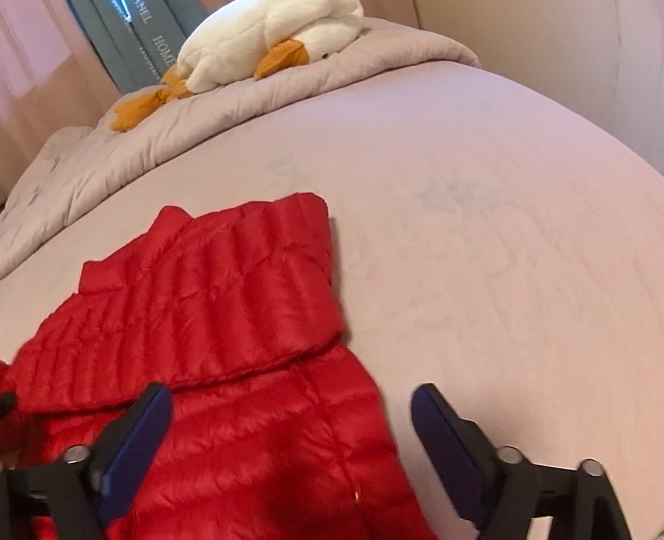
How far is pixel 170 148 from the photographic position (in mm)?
611

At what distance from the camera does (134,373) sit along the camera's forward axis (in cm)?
23.0

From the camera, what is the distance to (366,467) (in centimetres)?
16.8

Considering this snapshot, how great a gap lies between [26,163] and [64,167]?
1.681ft

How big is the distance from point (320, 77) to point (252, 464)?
2.244 ft

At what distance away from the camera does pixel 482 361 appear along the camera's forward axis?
21.2cm

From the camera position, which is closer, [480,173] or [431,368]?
[431,368]

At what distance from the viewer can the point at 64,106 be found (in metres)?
0.957

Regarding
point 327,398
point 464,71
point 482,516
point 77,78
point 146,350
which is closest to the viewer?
point 482,516

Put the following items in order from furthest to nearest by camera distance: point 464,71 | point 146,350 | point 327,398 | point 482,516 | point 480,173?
point 464,71 > point 480,173 > point 146,350 > point 327,398 > point 482,516

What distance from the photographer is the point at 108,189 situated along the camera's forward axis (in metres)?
0.610

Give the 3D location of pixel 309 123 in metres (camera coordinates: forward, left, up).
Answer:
(0.540, 0.033, 0.253)

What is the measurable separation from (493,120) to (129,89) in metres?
1.318

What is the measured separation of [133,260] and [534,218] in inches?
17.92

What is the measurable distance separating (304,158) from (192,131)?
12.42 inches

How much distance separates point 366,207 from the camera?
352mm

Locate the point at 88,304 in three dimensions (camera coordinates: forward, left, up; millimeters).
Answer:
(336, 302, -38)

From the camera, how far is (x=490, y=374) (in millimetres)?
204

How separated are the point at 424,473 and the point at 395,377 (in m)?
0.071

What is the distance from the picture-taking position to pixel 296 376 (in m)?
0.216

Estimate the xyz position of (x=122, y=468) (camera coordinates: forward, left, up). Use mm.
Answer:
(61, 52, -50)

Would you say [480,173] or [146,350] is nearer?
[146,350]

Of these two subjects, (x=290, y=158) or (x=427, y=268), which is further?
(x=290, y=158)
